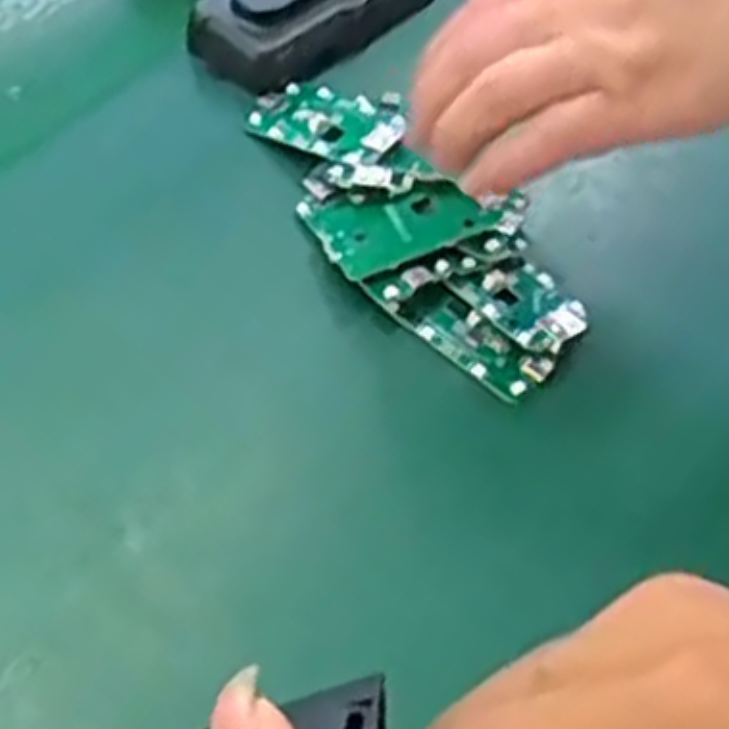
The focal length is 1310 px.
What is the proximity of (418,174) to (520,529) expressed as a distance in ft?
0.418

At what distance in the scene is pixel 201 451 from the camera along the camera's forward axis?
419mm

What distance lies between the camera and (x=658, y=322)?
0.479 meters

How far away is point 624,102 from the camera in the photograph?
15.08 inches

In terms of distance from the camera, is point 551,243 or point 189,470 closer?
point 189,470

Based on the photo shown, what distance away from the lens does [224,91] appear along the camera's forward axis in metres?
0.503

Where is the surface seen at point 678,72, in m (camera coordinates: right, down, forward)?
(0.088, -0.083, 0.376)

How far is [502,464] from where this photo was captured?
1.443 ft

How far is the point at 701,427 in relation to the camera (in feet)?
1.528

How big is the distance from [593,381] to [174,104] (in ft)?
0.613

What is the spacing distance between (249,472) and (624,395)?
0.134 meters

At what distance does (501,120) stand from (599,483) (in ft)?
0.427

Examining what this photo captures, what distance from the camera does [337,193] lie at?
47.0 cm

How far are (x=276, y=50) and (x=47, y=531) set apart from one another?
0.691ft

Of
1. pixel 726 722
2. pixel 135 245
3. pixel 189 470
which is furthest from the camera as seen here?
pixel 135 245

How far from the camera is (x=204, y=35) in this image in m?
0.513

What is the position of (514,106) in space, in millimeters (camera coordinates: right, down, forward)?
(44, -76, 389)

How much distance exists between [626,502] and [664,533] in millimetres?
16

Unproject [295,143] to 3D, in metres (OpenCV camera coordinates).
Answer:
(-0.026, -0.082, 0.482)

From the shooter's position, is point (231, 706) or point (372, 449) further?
point (372, 449)

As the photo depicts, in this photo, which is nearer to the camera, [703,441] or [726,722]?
[726,722]

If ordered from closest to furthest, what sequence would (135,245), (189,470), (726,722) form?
1. (726,722)
2. (189,470)
3. (135,245)

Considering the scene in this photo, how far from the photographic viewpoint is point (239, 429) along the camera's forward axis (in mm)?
425
